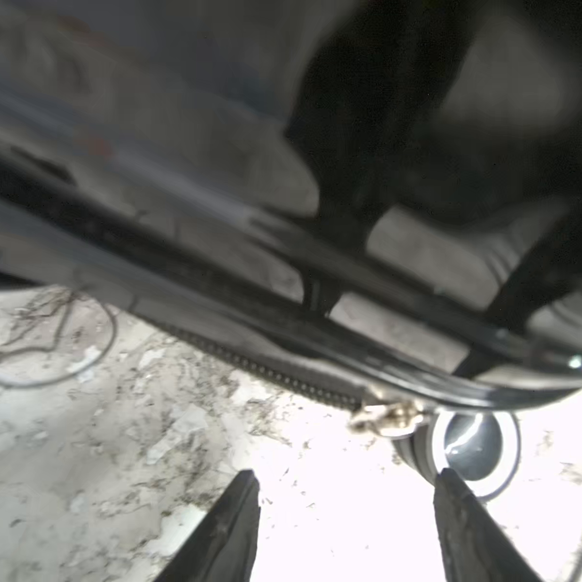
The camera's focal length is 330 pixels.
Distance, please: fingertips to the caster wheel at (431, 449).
The straight-line distance between the gripper tips and the caster wheel at (431, 449) is 3.6 inches.

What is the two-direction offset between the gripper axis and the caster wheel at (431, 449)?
Aligning the claw with the caster wheel at (431, 449) in the gripper frame takes 1.9 inches right and 2.2 inches down.

